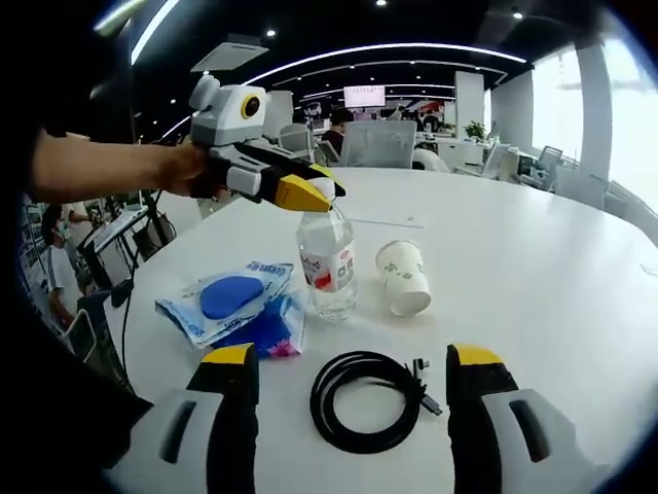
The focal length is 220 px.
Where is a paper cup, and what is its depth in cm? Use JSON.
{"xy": [404, 277], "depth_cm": 25.7}
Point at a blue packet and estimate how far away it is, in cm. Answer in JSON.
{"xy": [229, 298], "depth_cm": 26.4}
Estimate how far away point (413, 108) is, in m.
4.669
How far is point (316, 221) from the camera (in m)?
0.201
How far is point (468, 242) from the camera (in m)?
0.414
